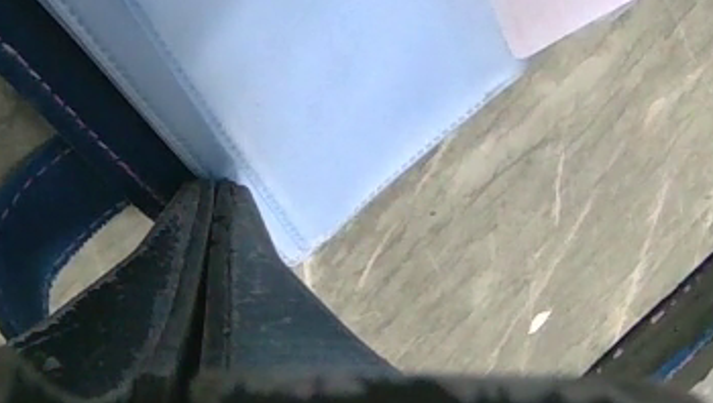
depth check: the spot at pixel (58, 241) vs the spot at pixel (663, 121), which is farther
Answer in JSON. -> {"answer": "spot at pixel (663, 121)"}
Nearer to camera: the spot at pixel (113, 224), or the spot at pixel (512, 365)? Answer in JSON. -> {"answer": "spot at pixel (113, 224)"}
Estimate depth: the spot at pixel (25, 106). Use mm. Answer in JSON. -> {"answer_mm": 119}
